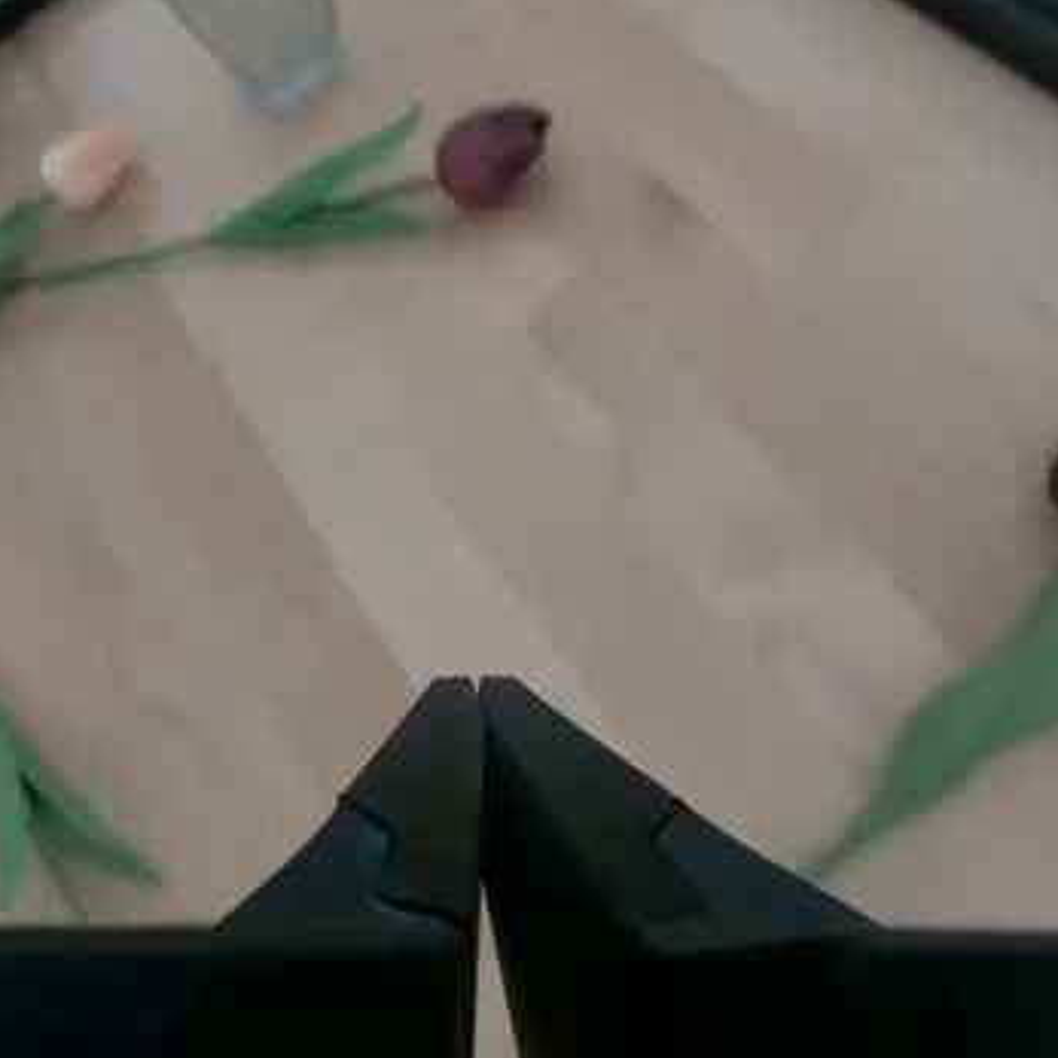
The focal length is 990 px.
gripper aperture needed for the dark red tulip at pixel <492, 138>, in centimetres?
3.4 centimetres
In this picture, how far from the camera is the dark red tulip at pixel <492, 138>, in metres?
0.378 metres
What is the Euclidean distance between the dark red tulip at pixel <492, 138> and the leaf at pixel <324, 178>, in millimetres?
74 millimetres
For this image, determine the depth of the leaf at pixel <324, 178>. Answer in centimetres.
40.9 centimetres
